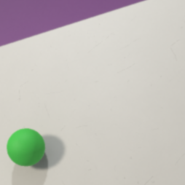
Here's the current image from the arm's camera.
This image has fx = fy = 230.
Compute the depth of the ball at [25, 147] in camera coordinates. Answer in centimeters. The ball at [25, 147] sits about 30.1 centimeters away.
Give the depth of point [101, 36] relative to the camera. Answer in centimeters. Estimated at 45.8 centimeters.
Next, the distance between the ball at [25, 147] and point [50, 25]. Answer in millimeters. Straight line: 1263 millimeters.
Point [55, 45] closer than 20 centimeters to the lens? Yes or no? No
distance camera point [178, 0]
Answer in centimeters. It's about 46.5 centimeters away.
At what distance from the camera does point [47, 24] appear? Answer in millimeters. The camera is 1474 millimeters from point [47, 24].
